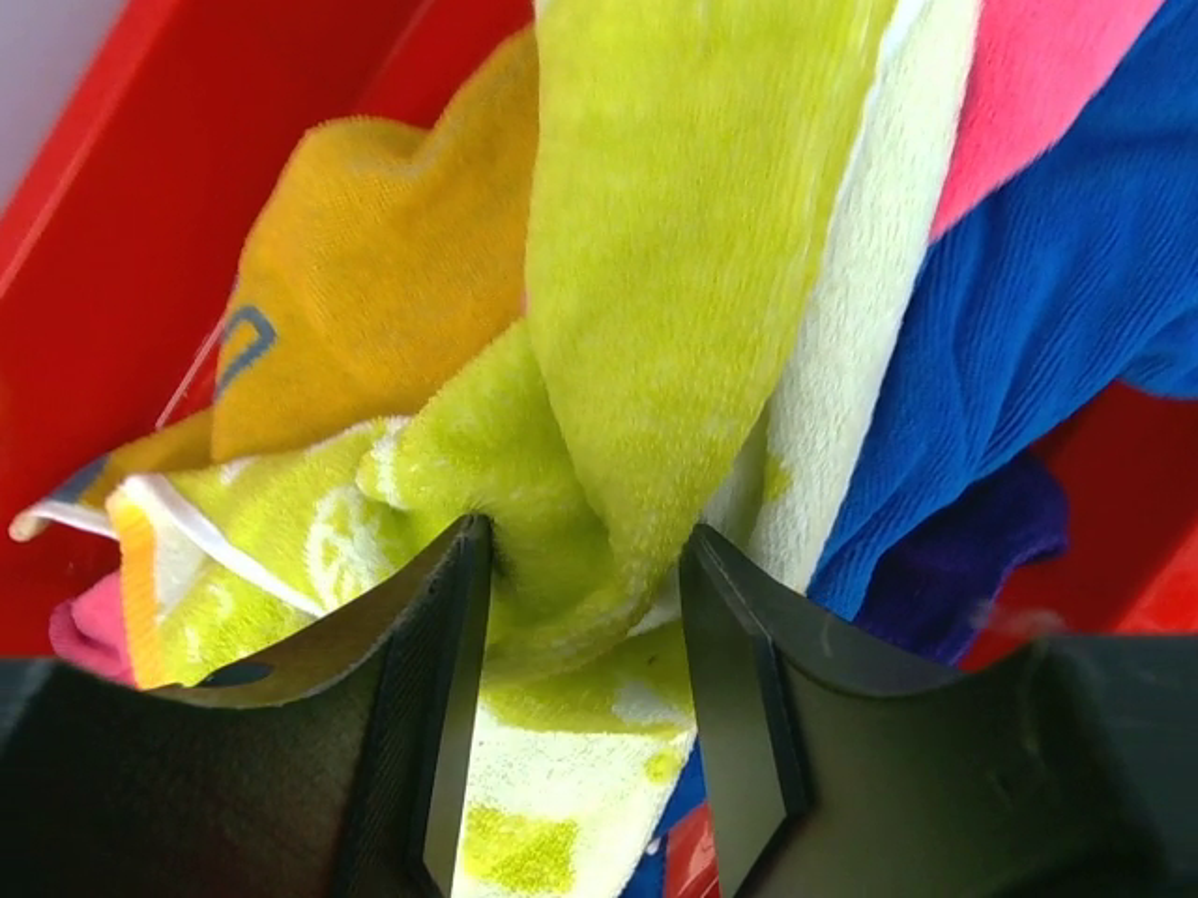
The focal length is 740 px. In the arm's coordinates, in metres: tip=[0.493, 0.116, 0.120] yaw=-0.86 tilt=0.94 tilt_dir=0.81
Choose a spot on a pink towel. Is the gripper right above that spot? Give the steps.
Pink towel: at (1045, 55)
Going straight down, the gripper lands at: (584, 543)
Offset right in the picture ≈ 0.080 m
Offset up in the picture ≈ 0.083 m
Picture right, in the arm's axes = (cos(yaw), sin(yaw)) = (cos(-0.86), sin(-0.86)) = (0.652, -0.758)
Picture up, in the arm's axes = (-sin(yaw), cos(yaw)) = (0.758, 0.652)
Move = offset right × picture right + offset up × picture up = 0.080 × (0.652, -0.758) + 0.083 × (0.758, 0.652) = (0.115, -0.007) m
Target = tip + move = (0.493, 0.116) + (0.115, -0.007) = (0.608, 0.109) m
Distance to move = √(0.115² + (-0.007)²) = 0.115 m
Lined up (within 0.02 m)? 0.115 ≥ 0.02, so no
